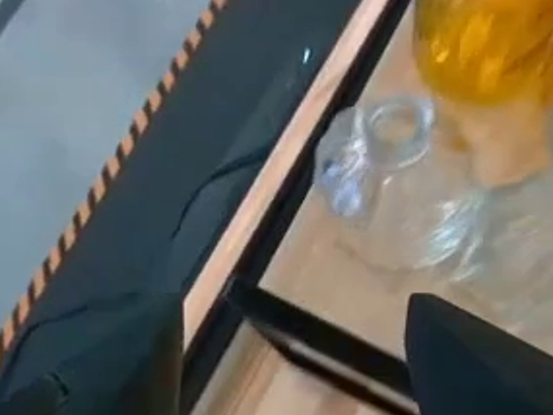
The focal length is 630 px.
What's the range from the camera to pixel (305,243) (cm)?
26.8 centimeters
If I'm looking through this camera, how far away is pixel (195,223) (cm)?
88.8 centimeters
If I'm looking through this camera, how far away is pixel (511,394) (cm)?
7.3 centimeters
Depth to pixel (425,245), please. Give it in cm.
23.5 centimeters
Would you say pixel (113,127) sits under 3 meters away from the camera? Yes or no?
yes
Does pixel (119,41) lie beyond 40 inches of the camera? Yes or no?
yes
